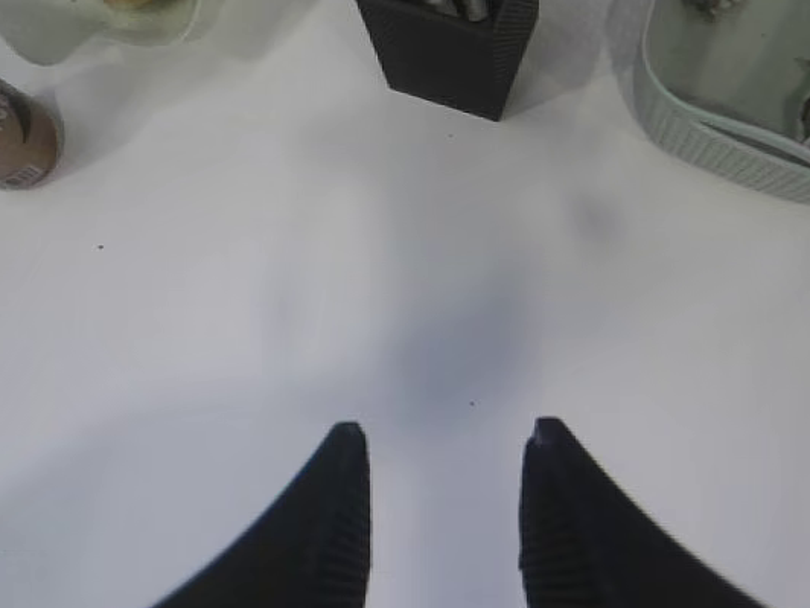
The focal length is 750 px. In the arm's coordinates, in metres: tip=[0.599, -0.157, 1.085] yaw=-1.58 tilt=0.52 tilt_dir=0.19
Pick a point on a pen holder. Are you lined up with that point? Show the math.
Pen holder: at (449, 61)
Going straight down, the gripper lands at: (490, 372)
Gap right in the picture ~ -0.018 m
Gap up in the picture ~ 0.161 m
Picture right, in the arm's axes = (cos(yaw), sin(yaw)) = (cos(-1.58), sin(-1.58)) = (-0.009, -1.000)
Picture up, in the arm's axes = (-sin(yaw), cos(yaw)) = (1.000, -0.009)
Move = gap right * picture right + gap up * picture up = -0.018 * (-0.009, -1.000) + 0.161 * (1.000, -0.009) = (0.161, 0.017) m
Goal = tip + move = (0.599, -0.157) + (0.161, 0.017) = (0.760, -0.140) m
Length of the move = sqrt(0.161**2 + 0.017**2) = 0.162 m
Lined up (within 0.02 m)? 0.162 >= 0.02, so no
